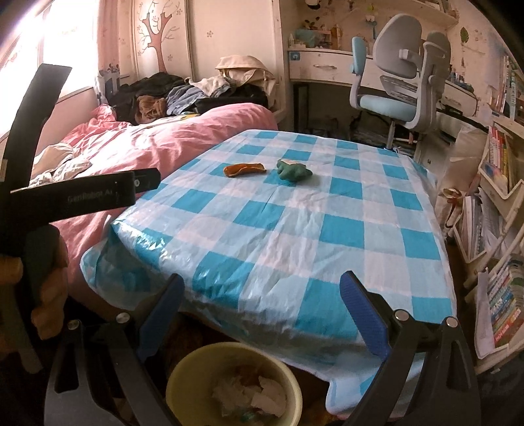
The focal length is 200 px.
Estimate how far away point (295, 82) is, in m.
1.06
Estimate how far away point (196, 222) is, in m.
0.26
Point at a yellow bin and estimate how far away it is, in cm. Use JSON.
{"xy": [193, 379], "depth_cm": 27.6}
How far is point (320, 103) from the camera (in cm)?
137.5
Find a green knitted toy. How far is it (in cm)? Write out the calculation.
Pixel: (295, 172)
Edges: (277, 169), (311, 175)
Apparent size = sqrt((311 - 277)^2 + (175 - 169)^2) = 35 px
Actual size ≈ 5.8 cm
Distance from the camera = focal length * actual size / apparent size = 200 * 5.8 / 35 = 33.1 cm
